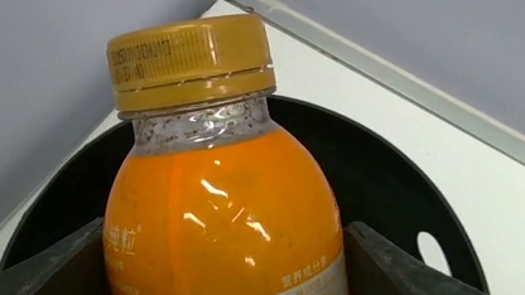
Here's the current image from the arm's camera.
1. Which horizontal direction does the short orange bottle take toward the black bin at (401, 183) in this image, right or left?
right
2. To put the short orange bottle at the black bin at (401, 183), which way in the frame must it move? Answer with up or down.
up
